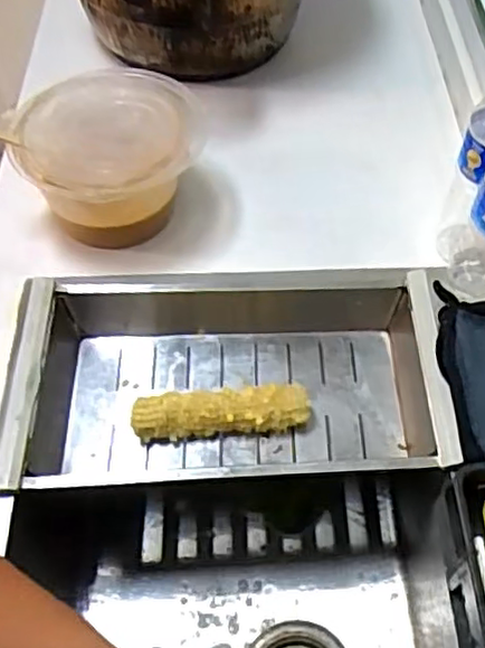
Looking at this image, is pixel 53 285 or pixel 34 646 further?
pixel 53 285

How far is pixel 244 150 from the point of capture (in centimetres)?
80.6

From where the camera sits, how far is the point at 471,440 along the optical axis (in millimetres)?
556

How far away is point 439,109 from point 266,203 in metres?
0.254

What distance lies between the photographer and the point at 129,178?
0.634 m

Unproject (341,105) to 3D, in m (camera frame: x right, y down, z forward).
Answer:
(0.126, -0.279, 0.866)

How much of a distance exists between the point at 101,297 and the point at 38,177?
0.417 feet

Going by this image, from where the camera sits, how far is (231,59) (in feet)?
2.688

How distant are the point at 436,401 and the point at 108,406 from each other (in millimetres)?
311

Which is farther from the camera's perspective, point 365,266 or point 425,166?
point 425,166

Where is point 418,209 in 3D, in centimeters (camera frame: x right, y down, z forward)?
(20.1, -13.1, 77.1)

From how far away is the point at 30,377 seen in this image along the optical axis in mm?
637

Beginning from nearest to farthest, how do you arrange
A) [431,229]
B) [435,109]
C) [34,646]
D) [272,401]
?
[34,646], [272,401], [431,229], [435,109]

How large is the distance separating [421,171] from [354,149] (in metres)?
0.084

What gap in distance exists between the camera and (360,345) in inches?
28.99

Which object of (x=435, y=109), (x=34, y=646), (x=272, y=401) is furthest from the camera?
(x=435, y=109)

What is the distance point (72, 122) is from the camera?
698 mm

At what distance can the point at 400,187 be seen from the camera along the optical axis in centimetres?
78.6

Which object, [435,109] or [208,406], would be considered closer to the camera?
[208,406]

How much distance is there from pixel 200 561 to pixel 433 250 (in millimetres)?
416

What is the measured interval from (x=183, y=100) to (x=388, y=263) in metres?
0.271

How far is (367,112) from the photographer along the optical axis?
2.778 ft

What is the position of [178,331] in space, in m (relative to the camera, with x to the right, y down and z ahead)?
(-0.064, 0.006, 0.740)
